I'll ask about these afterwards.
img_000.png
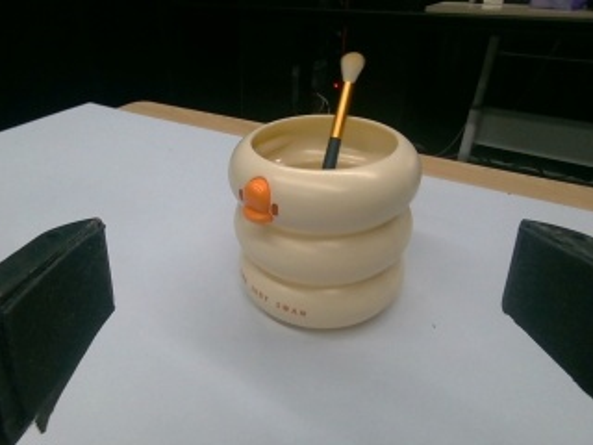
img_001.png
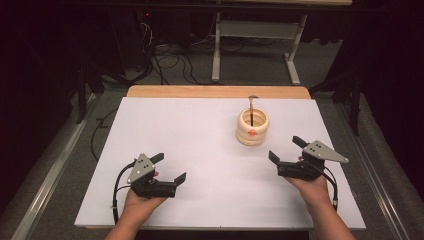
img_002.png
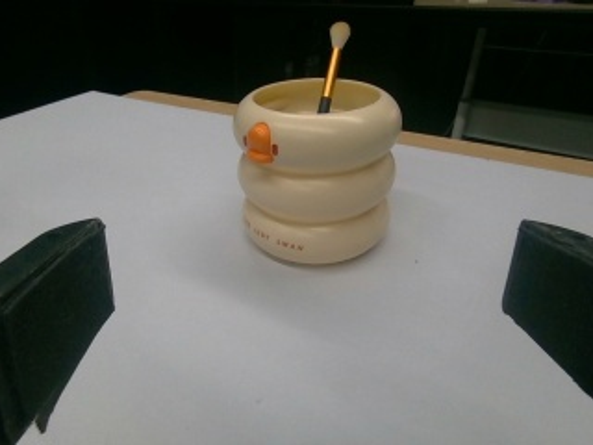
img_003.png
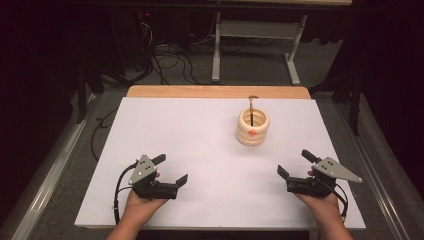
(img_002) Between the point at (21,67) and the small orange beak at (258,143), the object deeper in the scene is the point at (21,67).
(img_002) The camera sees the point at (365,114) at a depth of 8.6 inches.
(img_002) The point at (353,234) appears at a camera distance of 9.8 inches.
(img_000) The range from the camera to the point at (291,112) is 65.3 inches.
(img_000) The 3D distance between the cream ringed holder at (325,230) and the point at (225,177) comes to 9.2 inches.
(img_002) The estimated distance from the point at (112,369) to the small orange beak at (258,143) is 5.5 inches.
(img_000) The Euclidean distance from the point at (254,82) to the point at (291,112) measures 8.5 inches.
